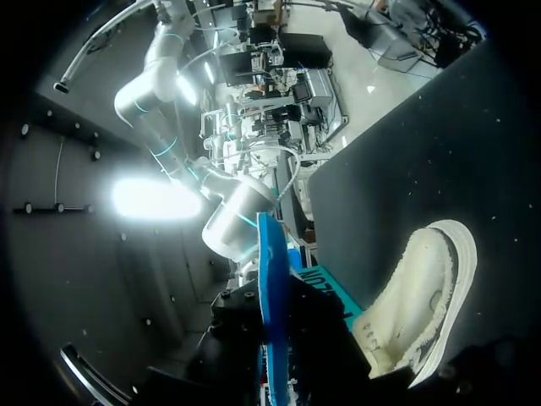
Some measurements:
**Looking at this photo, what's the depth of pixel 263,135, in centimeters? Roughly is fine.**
I'd say 350 centimeters.

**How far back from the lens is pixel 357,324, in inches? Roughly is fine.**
I'd estimate 6 inches.

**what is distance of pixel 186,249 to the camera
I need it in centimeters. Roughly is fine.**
Approximately 355 centimeters.

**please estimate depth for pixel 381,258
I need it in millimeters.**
About 262 millimeters.

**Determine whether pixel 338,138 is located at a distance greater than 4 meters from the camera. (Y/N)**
N.

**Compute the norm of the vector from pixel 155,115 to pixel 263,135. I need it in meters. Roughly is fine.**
Just about 3.42 meters.

